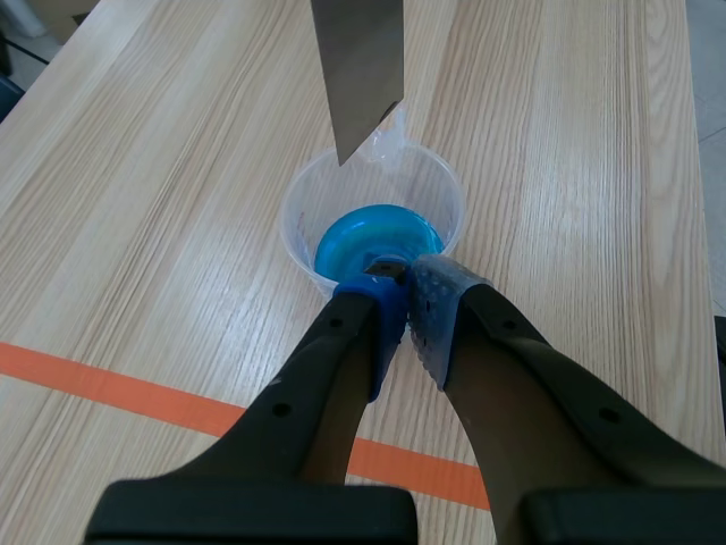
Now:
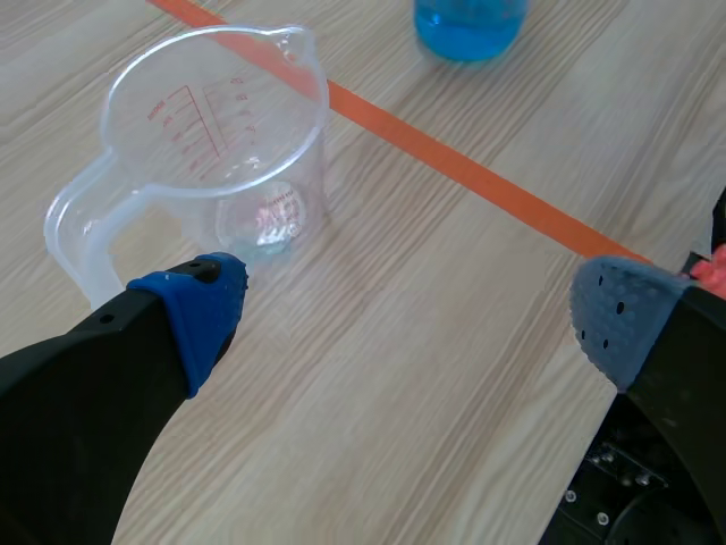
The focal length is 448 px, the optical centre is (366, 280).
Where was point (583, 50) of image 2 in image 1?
[512, 247]
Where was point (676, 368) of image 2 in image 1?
on the gripper
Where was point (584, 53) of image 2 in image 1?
[515, 250]
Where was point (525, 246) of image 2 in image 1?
out of view
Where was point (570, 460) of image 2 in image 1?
out of view
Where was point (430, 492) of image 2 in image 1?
out of view
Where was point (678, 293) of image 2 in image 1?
on the gripper
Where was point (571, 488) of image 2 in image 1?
out of view
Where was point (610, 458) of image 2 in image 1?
out of view
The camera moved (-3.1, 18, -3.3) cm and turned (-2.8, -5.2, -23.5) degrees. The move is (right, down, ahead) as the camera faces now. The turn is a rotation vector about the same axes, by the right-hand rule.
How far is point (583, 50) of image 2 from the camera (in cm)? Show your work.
Match in image 1: (512, 247)
Lens distortion: small
With the camera's turn undone = (512, 247) rotated by (2.8, 5.2, 23.5) degrees = (563, 296)
Parallax in y = 296 - 50 = 246 px
Pixels from centre = 296 - 280 = 16 px
Depth = (focal length × move down - pixels from centre × move ahead) / parallax = (448 × 18 - 16 × (-3.3)) / 246 = (8064 - (-52.8)) / 246 = 8116.8 / 246 = 33.0 cm
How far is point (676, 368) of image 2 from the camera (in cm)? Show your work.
Match in image 1: it moves with the camera, so can't triangulate
Depth by eye ≈ 8.1 cm
